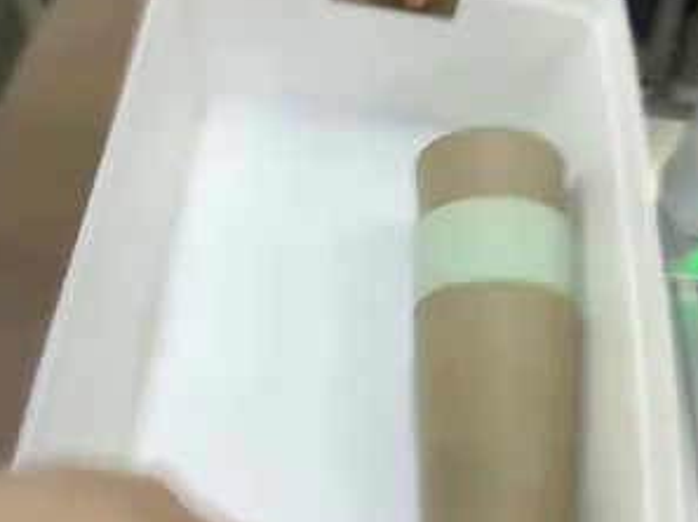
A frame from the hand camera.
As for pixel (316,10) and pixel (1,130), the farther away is pixel (1,130).
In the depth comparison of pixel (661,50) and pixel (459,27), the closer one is pixel (459,27).
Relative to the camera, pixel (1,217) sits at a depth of 28.4 inches.
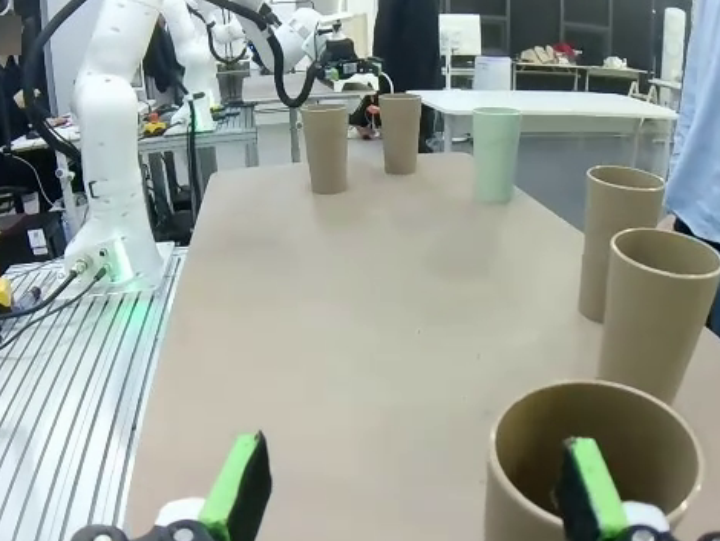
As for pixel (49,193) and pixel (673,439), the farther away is pixel (49,193).
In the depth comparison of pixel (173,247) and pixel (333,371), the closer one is pixel (333,371).
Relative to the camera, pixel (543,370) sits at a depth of 19.5 inches.
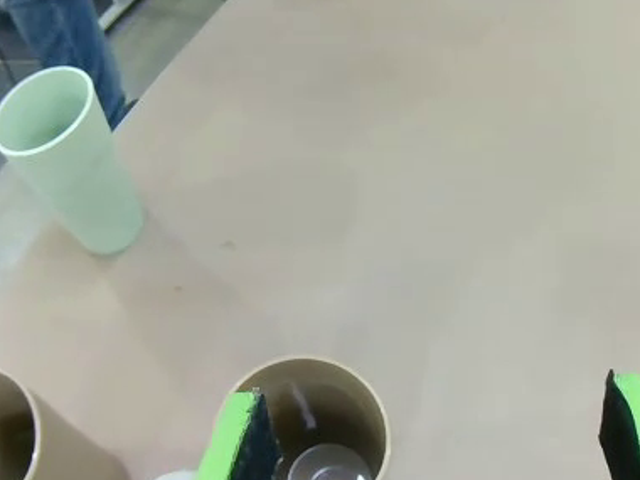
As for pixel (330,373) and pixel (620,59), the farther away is pixel (620,59).
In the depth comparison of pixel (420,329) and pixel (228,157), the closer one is pixel (420,329).
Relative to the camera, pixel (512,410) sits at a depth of 16.9 inches.
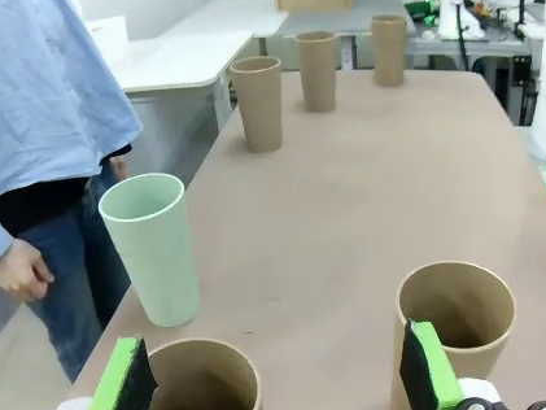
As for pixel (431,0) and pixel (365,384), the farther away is pixel (431,0).
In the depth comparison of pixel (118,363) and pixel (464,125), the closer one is pixel (118,363).
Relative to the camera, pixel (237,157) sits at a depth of 33.0 inches.
